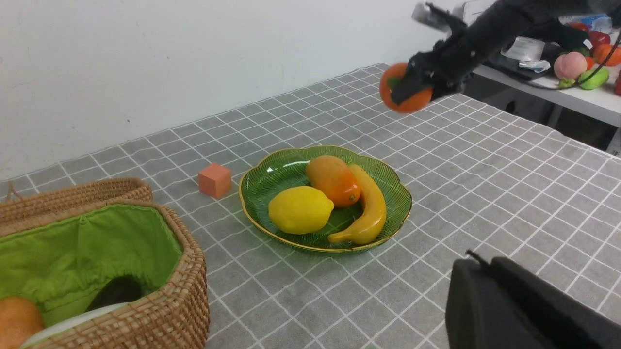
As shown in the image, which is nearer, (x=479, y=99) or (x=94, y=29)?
(x=94, y=29)

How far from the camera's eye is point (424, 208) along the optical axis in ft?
2.200

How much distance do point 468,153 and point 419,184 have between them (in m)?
0.156

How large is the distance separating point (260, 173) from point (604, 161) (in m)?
0.639

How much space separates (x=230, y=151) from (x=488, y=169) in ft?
1.495

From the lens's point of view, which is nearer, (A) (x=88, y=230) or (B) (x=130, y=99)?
(A) (x=88, y=230)

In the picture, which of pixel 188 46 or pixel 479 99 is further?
pixel 479 99

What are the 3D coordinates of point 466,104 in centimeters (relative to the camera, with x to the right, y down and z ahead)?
(34.7, -17.0, 99.6)

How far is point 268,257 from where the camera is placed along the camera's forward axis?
1.865ft

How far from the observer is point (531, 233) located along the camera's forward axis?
0.637 meters

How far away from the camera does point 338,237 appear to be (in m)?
0.566

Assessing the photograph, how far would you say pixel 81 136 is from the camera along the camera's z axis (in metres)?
0.721

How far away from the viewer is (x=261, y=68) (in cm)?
89.9

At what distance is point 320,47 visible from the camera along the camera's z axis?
98.3cm

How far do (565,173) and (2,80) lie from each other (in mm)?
897

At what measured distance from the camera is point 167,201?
0.652 meters

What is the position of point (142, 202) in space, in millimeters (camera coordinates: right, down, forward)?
(-176, 24, 452)

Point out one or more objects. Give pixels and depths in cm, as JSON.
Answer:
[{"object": "potato", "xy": [17, 320], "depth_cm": 39.9}, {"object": "basket", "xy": [189, 271], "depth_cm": 39.3}]
